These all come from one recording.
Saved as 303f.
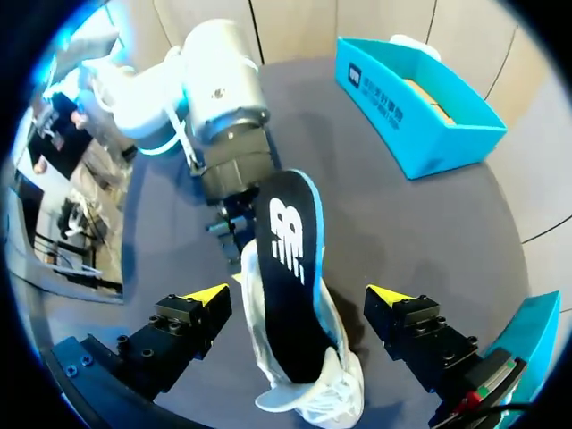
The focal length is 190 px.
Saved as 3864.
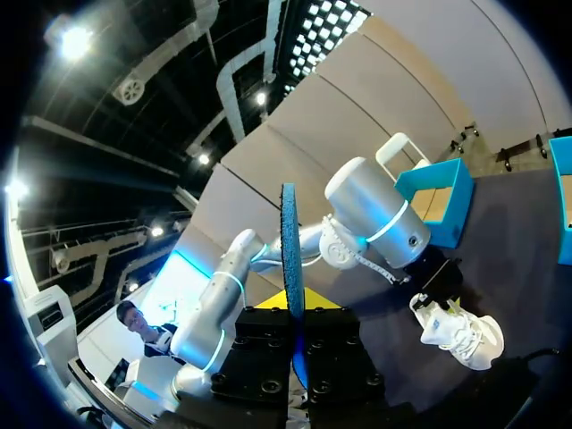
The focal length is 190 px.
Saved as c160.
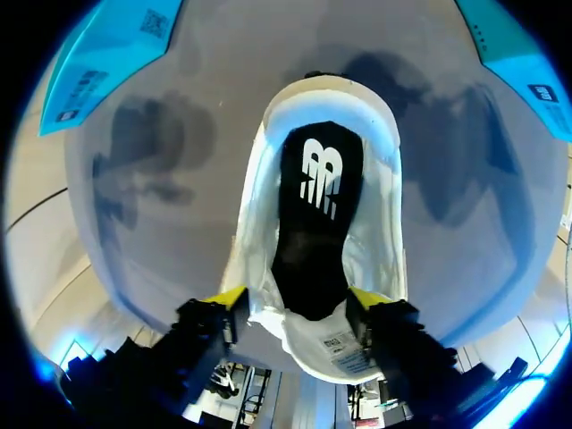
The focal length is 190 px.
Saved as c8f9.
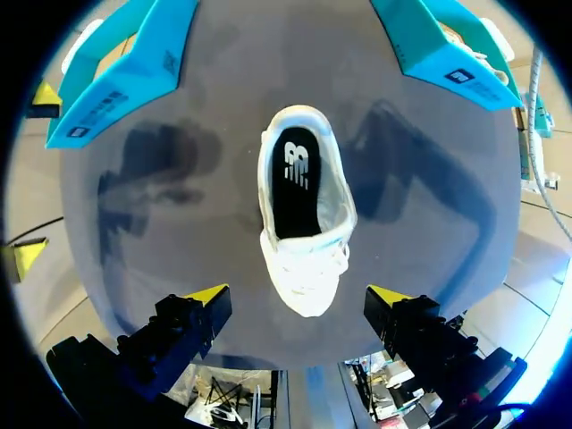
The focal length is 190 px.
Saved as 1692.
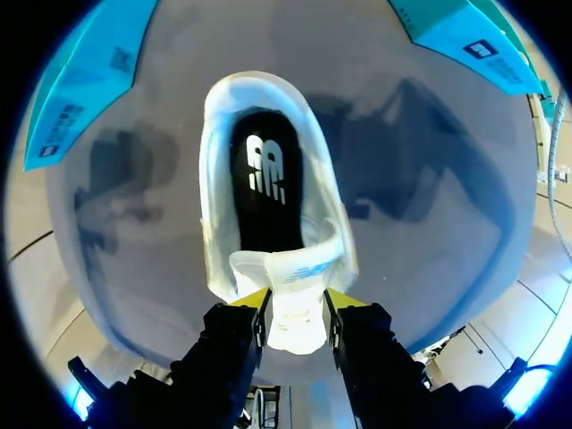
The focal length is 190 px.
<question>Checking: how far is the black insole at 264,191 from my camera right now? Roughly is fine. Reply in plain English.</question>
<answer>Estimated at 156 millimetres.</answer>
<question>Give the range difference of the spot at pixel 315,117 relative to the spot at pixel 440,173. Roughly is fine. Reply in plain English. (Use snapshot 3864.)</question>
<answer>About 1159 millimetres further away.</answer>
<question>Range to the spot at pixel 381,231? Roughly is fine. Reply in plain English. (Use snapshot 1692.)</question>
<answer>217 millimetres from the camera.</answer>
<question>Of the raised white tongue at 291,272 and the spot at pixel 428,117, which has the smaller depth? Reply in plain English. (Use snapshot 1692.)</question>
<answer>The raised white tongue at 291,272 is nearer the lens.</answer>
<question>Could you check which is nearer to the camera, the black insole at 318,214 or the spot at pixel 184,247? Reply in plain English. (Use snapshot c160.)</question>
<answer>The black insole at 318,214 is in front.</answer>
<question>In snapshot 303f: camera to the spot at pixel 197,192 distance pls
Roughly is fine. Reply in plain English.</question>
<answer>Looks like 322 millimetres.</answer>
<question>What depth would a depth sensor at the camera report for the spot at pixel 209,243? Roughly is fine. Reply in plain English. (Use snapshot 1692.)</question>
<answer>I'd say 111 millimetres.</answer>
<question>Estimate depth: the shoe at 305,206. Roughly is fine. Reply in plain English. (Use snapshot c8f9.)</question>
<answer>It's 239 millimetres away.</answer>
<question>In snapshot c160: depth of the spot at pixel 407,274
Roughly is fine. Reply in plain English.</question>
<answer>208 millimetres.</answer>
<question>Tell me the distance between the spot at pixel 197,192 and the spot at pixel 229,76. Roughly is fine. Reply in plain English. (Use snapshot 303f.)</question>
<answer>That's roughly 232 millimetres.</answer>
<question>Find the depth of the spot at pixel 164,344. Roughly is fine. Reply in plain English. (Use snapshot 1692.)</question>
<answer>Somewhere near 273 millimetres.</answer>
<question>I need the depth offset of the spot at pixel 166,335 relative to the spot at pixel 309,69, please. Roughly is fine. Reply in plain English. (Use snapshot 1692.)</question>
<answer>The spot at pixel 166,335 is 104 millimetres farther back.</answer>
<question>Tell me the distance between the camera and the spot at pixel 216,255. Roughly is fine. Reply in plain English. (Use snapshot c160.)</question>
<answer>I'd say 223 millimetres.</answer>
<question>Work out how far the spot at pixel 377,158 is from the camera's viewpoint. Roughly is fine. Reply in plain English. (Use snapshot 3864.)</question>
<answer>That's 1757 millimetres.</answer>
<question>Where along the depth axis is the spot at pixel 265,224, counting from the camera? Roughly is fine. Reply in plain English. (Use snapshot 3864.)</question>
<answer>Looks like 1754 millimetres.</answer>
